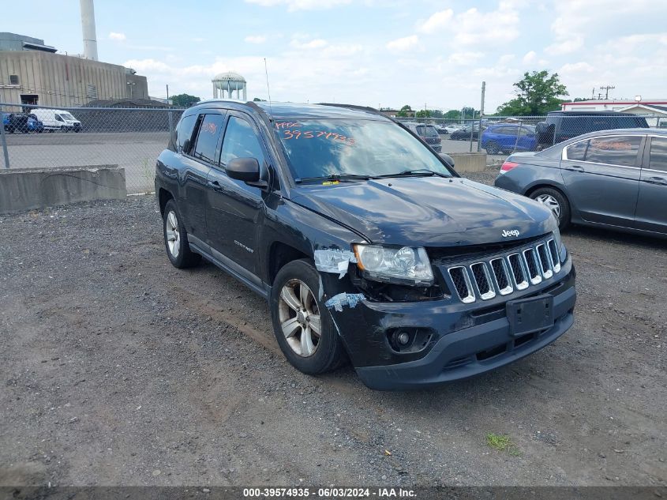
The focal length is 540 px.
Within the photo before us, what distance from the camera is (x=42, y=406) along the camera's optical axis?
3426 mm

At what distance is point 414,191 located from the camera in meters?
3.84

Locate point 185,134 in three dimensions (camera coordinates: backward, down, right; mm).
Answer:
(-5758, -1223, -1574)

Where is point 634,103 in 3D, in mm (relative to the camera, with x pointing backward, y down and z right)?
(-29297, -7925, 16234)

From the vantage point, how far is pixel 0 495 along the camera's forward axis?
2637mm

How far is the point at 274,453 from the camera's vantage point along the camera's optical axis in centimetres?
299

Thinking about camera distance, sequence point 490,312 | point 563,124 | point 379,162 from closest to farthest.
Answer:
1. point 490,312
2. point 379,162
3. point 563,124

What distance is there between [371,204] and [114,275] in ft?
12.2

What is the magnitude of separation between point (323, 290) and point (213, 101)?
2920 millimetres

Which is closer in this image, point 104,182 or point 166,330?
point 166,330

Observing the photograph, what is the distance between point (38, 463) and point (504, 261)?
2849 millimetres

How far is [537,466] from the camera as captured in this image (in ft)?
9.48

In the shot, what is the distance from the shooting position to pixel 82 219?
8711 millimetres

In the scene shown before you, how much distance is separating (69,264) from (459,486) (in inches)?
211

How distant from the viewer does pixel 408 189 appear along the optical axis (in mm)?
3869

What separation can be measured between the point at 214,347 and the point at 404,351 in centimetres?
184

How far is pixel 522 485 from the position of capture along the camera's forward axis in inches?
108

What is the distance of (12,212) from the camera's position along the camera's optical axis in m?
9.02

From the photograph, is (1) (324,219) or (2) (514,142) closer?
(1) (324,219)

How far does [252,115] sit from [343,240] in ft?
5.97

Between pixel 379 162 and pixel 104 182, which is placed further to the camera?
pixel 104 182

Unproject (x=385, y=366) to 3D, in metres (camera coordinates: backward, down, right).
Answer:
(-3.11, 0.67, 0.30)

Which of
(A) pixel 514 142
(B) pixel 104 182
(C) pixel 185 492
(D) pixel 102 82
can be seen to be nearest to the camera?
(C) pixel 185 492
